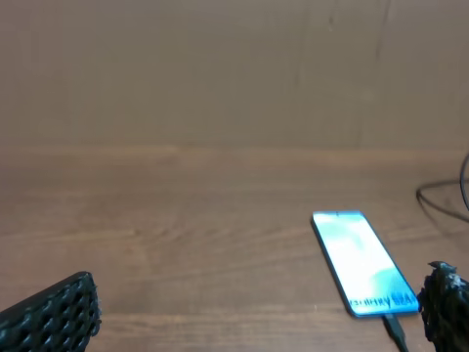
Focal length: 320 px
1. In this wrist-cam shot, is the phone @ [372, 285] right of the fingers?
yes
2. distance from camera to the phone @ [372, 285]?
335mm
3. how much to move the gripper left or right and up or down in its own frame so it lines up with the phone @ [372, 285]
right by 129mm, down by 179mm
